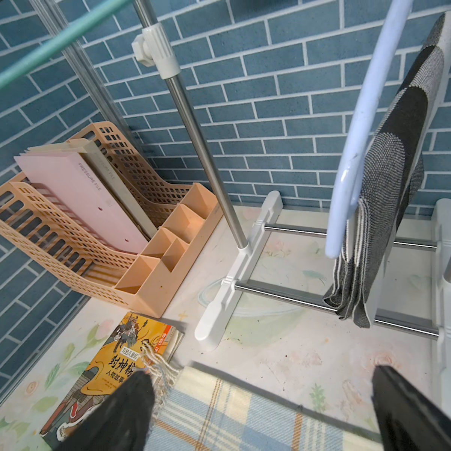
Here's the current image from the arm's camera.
[request] how much do i slide the jaws over and up or down so they're lined up on the plaid cloth near (x=213, y=415)
A. 67 mm left, then 312 mm up B. 67 mm left, then 312 mm down C. 67 mm right, then 312 mm down D. 67 mm right, then 312 mm up
[reply] B
[request] What's the along-axis gap between the gripper tips and the plaid cloth near (x=213, y=415)?
A. 165 mm B. 90 mm
[reply] A
